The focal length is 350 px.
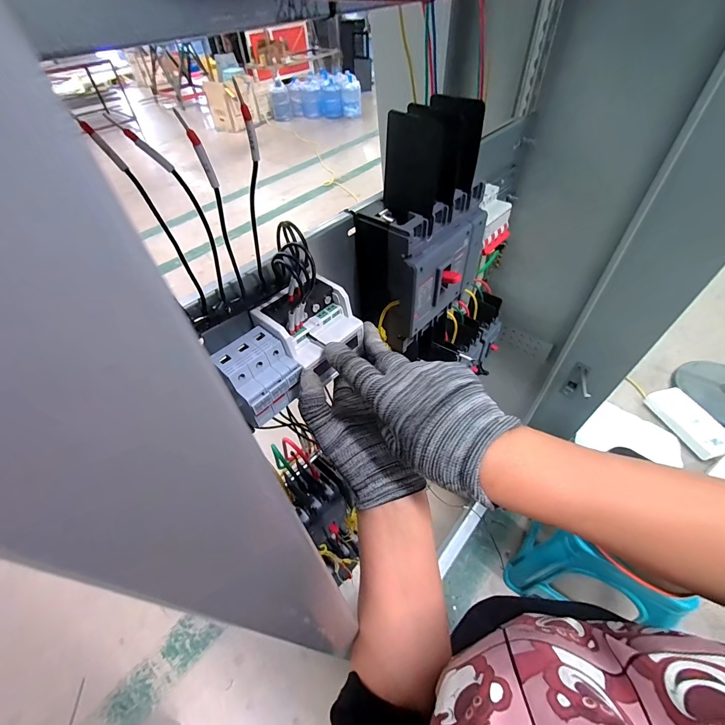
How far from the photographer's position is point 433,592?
29.1 centimetres

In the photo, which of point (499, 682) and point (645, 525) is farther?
point (645, 525)

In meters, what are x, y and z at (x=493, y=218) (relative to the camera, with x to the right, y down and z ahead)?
(0.169, -0.186, 0.450)

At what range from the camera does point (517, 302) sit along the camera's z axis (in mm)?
775

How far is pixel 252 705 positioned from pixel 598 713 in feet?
4.259

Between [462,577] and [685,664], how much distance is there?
118.0 cm

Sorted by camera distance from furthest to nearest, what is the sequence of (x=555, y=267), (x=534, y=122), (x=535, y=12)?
(x=555, y=267) → (x=534, y=122) → (x=535, y=12)

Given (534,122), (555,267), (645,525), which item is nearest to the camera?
(645,525)

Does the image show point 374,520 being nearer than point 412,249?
Yes

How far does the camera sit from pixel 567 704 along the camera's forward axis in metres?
0.177

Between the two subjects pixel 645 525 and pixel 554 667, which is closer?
pixel 554 667

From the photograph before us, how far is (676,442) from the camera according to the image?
4.543 ft

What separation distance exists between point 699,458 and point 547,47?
1.639m

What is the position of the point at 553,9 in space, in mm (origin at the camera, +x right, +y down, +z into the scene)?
(250, -464, 459)

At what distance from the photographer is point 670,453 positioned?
1382mm

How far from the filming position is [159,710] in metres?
1.031

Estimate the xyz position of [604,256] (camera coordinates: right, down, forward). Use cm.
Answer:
(41.5, -18.2, 59.9)

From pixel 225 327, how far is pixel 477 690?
308 millimetres

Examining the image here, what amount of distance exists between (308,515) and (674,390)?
1.895 meters

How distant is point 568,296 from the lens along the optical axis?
691 millimetres

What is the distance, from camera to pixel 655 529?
0.229 m

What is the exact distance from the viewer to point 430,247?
358mm

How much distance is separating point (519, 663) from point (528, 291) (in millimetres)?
684
